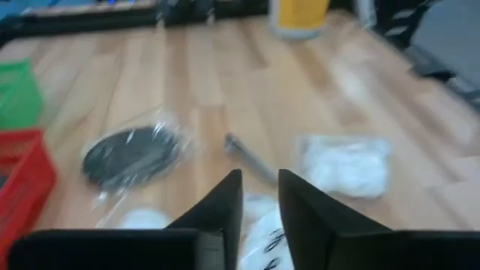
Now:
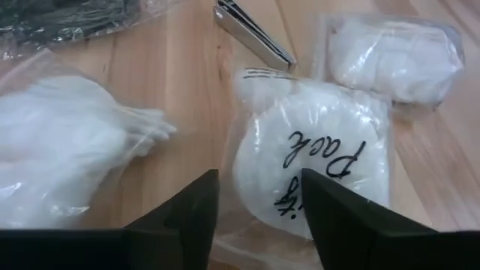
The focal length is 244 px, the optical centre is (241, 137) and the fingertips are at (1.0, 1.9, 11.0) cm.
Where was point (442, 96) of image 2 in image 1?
[381, 192]
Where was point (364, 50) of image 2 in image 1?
[326, 165]
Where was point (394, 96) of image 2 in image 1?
[350, 194]
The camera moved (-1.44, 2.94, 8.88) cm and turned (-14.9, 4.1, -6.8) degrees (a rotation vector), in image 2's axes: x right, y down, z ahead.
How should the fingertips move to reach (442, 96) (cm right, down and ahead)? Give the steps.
In image 1: (381, 192)
Lens distortion: small
Corrected for the turn = (381, 192) rotated by (14.9, -4.1, 6.8) degrees = (352, 141)
Shift in x = 352 - 442 = -90 px
Pixels from centre = 352 - 241 = 111 px
Depth = (focal length * move right - pixels from centre * move ahead) / shift = (244 * (-1.44) - 111 * 8.88) / (-90) = (-351.36 - 985.68) / (-90) = -1337.04 / (-90) = 14.9 cm
Right of the camera ≈ 12.5 cm
Down from the camera ≈ -2.5 cm
Offset = (right, down, depth) - fingertips = (12.5, -2.5, 14.9) - (1.0, 1.9, 11.0) = (11.5, -4.4, 3.9) cm
Between the fingers? no
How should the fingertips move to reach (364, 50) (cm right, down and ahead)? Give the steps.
In image 1: (326, 165)
Lens distortion: small
Corrected for the turn = (326, 165) rotated by (14.9, -4.1, 6.8) degrees = (307, 110)
Shift in y = 110 - 50 = 60 px
Pixels from centre = 110 - 137 = -27 px
Depth = (focal length * move down - pixels from centre * move ahead) / shift = (244 * 2.94 - (-27) * 8.88) / 60 = (717.36 - (-239.76)) / 60 = 957.12 / 60 = 16.0 cm
Right of the camera = (x - centre x) * depth / focal length = (364 - 241) * 16.0 / 244 = 8.1 cm
Down from the camera = (y - centre y) * depth / focal length = (50 - 137) * 16.0 / 244 = -5.7 cm
Offset = (right, down, depth) - fingertips = (8.1, -5.7, 16.0) - (1.0, 1.9, 11.0) = (7.1, -7.6, 5.0) cm
Between the fingers? no
